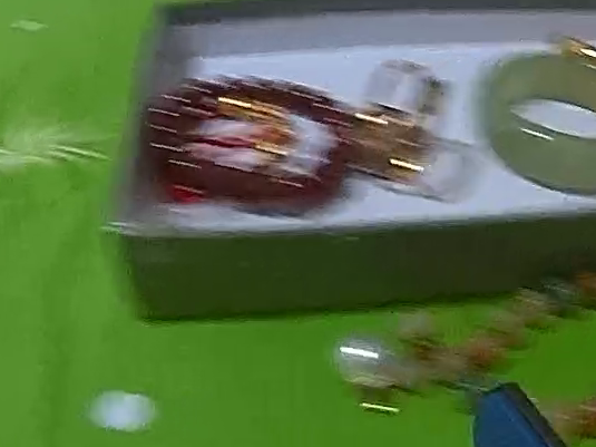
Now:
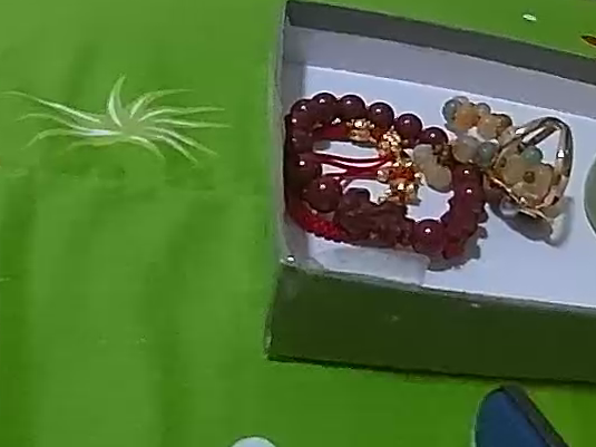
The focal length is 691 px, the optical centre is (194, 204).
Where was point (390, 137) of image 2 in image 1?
[261, 106]
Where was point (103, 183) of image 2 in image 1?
[11, 203]
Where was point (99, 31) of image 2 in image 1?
[16, 72]
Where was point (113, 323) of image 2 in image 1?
[11, 317]
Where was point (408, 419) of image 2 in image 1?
[277, 358]
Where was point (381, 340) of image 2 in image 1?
[236, 288]
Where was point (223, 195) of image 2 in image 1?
hidden
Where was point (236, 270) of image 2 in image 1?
hidden
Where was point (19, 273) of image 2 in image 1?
out of view
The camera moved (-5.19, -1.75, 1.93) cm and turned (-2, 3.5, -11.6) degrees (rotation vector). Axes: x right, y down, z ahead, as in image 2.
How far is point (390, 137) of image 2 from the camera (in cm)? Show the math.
Match in image 1: (261, 106)
Lens distortion: too large to triangulate
Depth ≈ 24.9 cm
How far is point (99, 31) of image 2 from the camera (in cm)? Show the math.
Match in image 1: (16, 72)
Lens distortion: too large to triangulate
Depth ≈ 31.9 cm
